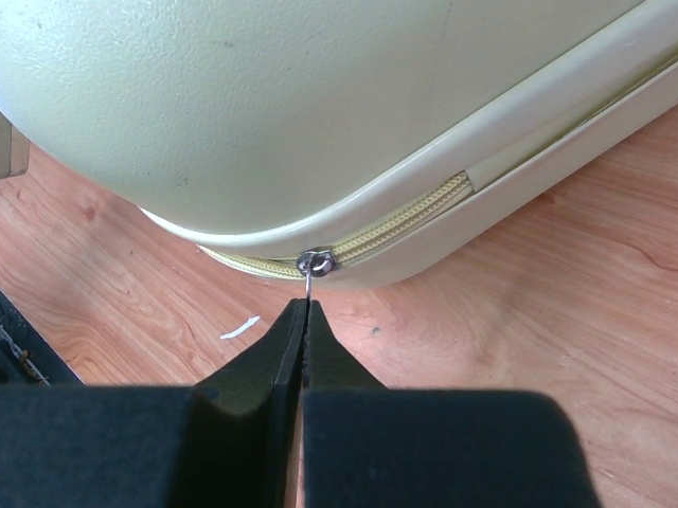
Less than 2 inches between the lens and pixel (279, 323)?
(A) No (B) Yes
(A)
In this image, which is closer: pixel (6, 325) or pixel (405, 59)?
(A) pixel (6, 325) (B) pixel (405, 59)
(B)
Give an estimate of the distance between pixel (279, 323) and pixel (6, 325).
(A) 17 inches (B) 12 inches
(A)
